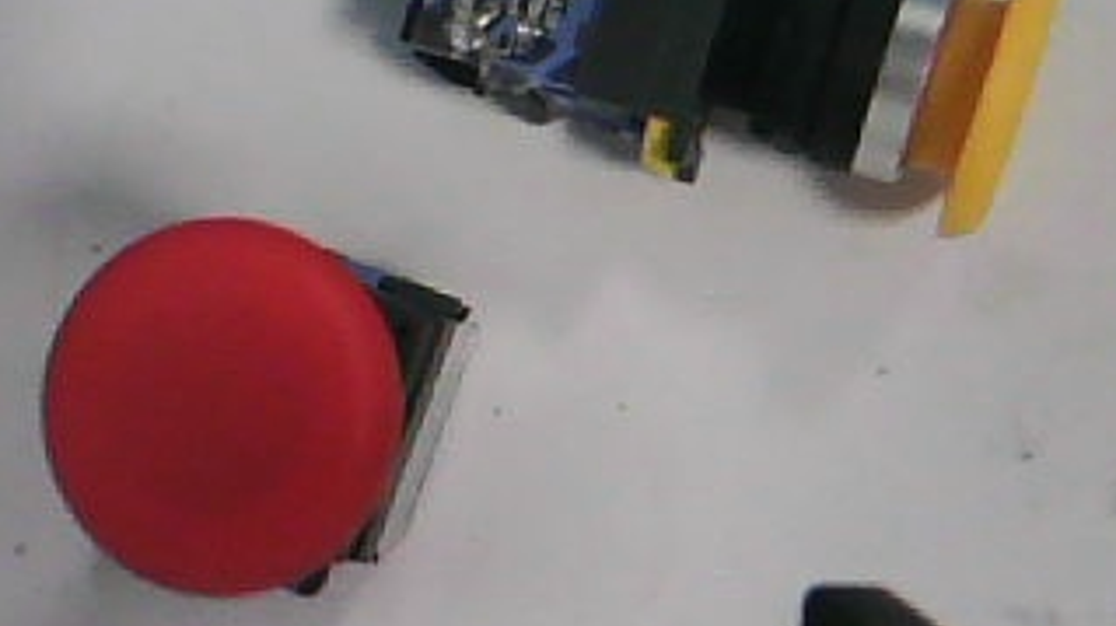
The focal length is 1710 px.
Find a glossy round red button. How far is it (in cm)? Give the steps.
Position in the image: (225, 372)
Endpoints: (225, 222), (225, 592)
Span in the image = 592 - 222 = 370 px
True span ≈ 4.0 cm
Depth = focal length × true span / span in the image = 1710 × 4.0 / 370 = 18.5 cm
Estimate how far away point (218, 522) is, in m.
0.185
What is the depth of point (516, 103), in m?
0.250
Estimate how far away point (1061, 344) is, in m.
0.241
